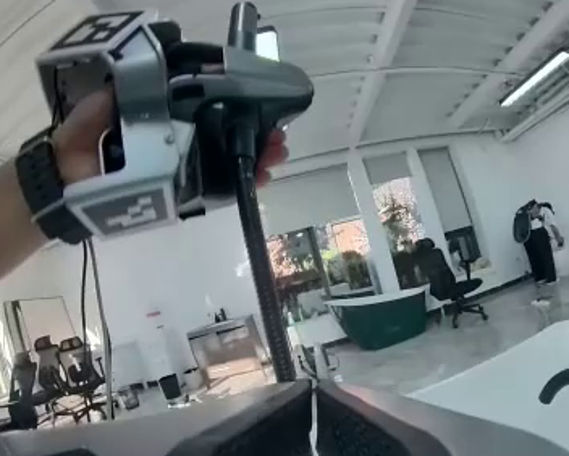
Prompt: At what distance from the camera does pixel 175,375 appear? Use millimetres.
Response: 2749 millimetres

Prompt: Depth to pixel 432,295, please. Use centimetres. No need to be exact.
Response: 277 centimetres

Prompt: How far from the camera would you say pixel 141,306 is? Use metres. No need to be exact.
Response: 3.36 metres

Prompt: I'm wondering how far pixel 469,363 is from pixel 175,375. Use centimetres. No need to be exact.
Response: 339 centimetres

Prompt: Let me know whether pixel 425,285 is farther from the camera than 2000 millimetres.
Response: yes

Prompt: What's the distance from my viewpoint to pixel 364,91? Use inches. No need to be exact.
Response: 98 inches

